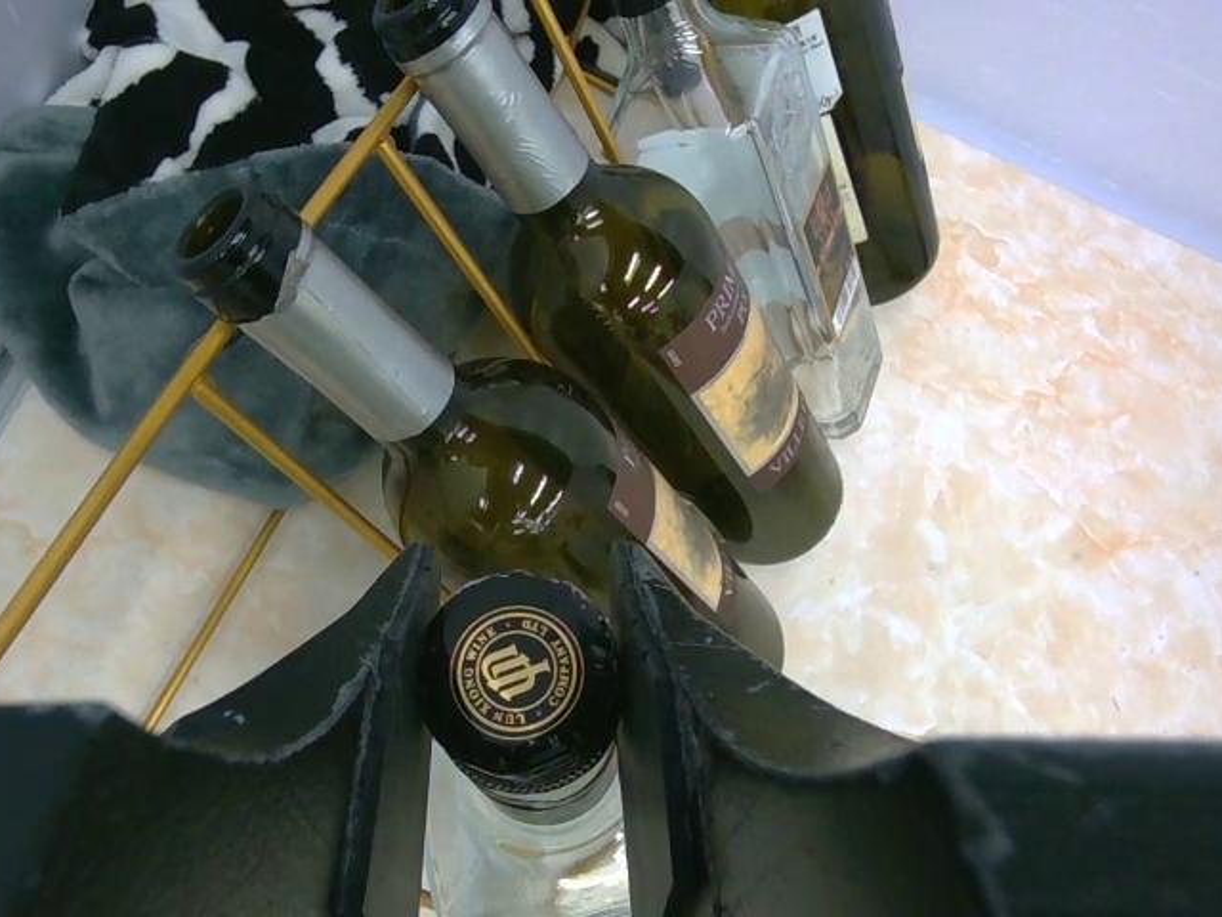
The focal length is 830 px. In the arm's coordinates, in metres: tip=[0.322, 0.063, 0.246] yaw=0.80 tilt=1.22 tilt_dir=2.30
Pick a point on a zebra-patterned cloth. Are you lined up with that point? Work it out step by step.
Zebra-patterned cloth: pixel (199, 58)
Where the gripper would land if it went straight down: (417, 675)
Error right in the picture: about -0.116 m
Error up in the picture: about 0.256 m
Picture right, in the arm's axes = (cos(yaw), sin(yaw)) = (cos(0.80), sin(0.80)) = (0.697, 0.717)
Picture up, in the arm's axes = (-sin(yaw), cos(yaw)) = (-0.717, 0.697)
Move = error right * picture right + error up * picture up = -0.116 * (0.697, 0.717) + 0.256 * (-0.717, 0.697) = (-0.264, 0.095) m
New position = tip + move = (0.322, 0.063) + (-0.264, 0.095) = (0.058, 0.158) m
Distance to move = sqrt((-0.264)^2 + 0.095^2) = 0.281 m
Lined up (within 0.02 m)? 0.281 >= 0.02, so no
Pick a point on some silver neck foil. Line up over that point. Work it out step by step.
Silver neck foil: pixel (340, 344)
Where the gripper would land if it went straight down: (417, 675)
Error right in the picture: about -0.038 m
Error up in the picture: about 0.058 m
Picture right, in the arm's axes = (cos(yaw), sin(yaw)) = (cos(0.80), sin(0.80)) = (0.697, 0.717)
Picture up, in the arm's axes = (-sin(yaw), cos(yaw)) = (-0.717, 0.697)
Move = error right * picture right + error up * picture up = -0.038 * (0.697, 0.717) + 0.058 * (-0.717, 0.697) = (-0.068, 0.013) m
New position = tip + move = (0.322, 0.063) + (-0.068, 0.013) = (0.254, 0.076) m
Distance to move = sqrt((-0.068)^2 + 0.013^2) = 0.069 m
Lined up already (within 0.02 m)? 0.069 >= 0.02, so no
